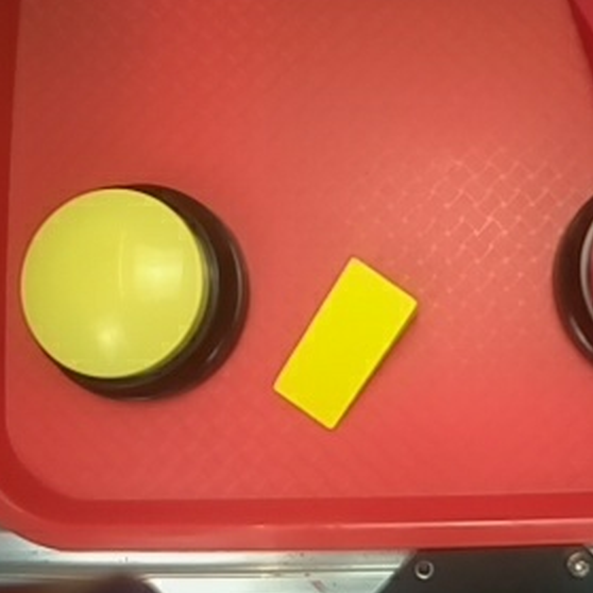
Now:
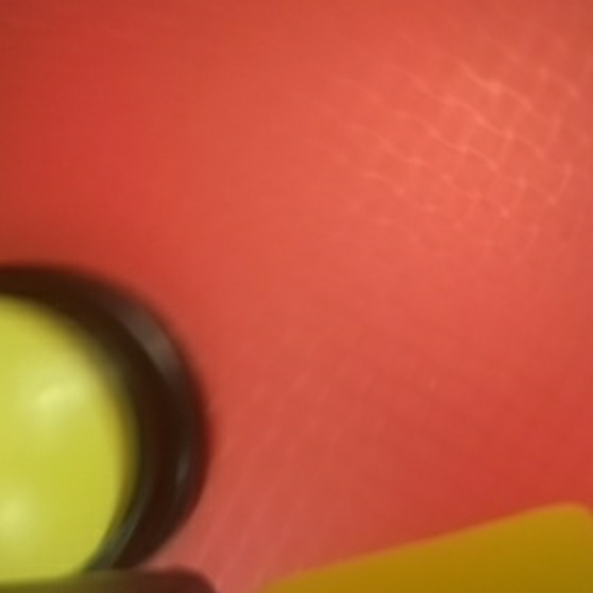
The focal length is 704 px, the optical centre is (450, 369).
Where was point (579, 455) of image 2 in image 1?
[459, 388]
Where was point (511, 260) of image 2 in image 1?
[445, 262]
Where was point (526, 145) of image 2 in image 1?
[469, 199]
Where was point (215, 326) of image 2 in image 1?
[260, 257]
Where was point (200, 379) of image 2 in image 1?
[241, 286]
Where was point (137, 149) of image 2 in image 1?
[243, 145]
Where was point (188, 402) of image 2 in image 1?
[232, 295]
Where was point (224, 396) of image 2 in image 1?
[252, 300]
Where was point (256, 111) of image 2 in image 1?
[319, 142]
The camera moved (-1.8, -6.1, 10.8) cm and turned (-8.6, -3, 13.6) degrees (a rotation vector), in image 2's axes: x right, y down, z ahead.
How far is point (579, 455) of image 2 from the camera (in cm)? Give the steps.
Same point in image 1: (459, 388)
Lens distortion: small
With the camera's turn undone = (459, 388) rotated by (8.6, 3, -13.6) degrees = (488, 276)
Disparity in y = 276 - 455 = -179 px
Pixels from centre = 276 - 369 = -93 px
Depth = (focal length * move down - pixels from centre * move ahead) / disparity = (704 * (-6.1) - (-93) * 10.8) / (-179) = (-4294.4 - (-1004.4)) / (-179) = -3290 / (-179) = 18.4 cm
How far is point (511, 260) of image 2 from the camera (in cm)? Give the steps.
Same point in image 1: (445, 262)
Lens distortion: small
With the camera's turn undone = (445, 262) rotated by (8.6, 3, -13.6) degrees = (443, 151)
Disparity in y = 151 - 260 = -109 px
Pixels from centre = 151 - 369 = -218 px
Depth = (focal length * move down - pixels from centre * move ahead) / disparity = (704 * (-6.1) - (-218) * 10.8) / (-109) = (-4294.4 - (-2354.4)) / (-109) = -1940 / (-109) = 17.8 cm
